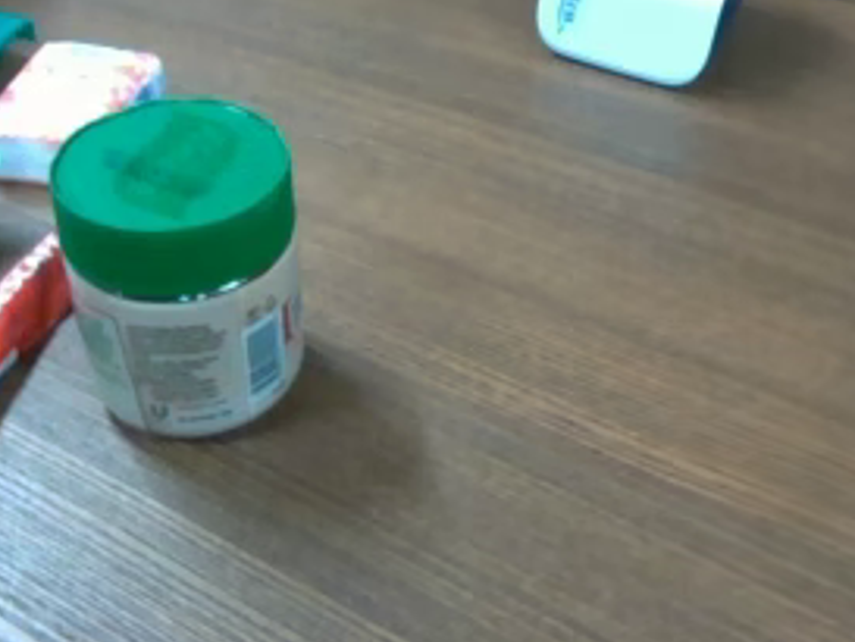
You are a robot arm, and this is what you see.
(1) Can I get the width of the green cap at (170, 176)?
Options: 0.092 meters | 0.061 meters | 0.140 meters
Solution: 0.061 meters
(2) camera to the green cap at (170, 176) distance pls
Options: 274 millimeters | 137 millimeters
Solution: 274 millimeters
